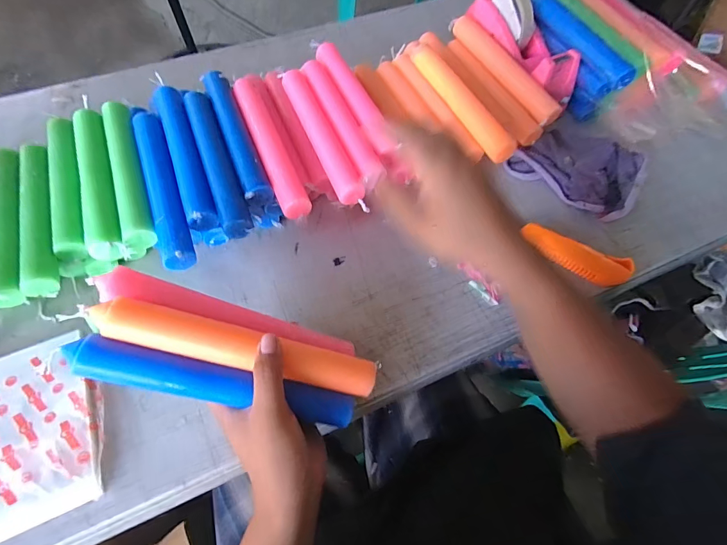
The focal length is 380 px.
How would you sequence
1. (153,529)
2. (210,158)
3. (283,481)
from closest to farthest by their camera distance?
(283,481) < (210,158) < (153,529)

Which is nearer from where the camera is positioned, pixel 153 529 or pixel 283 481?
pixel 283 481

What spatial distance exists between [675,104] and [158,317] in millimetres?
637

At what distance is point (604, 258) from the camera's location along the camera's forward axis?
1.350ft

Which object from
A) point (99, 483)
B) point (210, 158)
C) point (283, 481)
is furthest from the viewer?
point (210, 158)

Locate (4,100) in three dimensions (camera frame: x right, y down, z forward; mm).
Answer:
(-508, -243, 536)

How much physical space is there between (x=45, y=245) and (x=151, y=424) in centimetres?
20.1

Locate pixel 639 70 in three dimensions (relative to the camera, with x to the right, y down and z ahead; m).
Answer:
(0.315, -0.231, 0.427)

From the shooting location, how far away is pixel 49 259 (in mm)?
363

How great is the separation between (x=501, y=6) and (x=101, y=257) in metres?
0.553

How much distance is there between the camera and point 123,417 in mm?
336

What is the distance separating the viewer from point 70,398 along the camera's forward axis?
33.7 cm

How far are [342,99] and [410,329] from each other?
0.901ft

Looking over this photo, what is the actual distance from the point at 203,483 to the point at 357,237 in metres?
0.278

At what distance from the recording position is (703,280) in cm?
59.5

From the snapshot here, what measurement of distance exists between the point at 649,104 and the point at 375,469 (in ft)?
1.937

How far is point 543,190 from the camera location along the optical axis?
1.551 feet

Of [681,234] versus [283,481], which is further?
[681,234]

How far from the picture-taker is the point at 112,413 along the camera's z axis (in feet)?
1.101

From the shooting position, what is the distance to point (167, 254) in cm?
33.7

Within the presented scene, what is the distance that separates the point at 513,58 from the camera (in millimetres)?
484

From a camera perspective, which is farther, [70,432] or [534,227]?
[534,227]

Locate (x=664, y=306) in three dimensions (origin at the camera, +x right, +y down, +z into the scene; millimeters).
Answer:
(496, 57, 620)
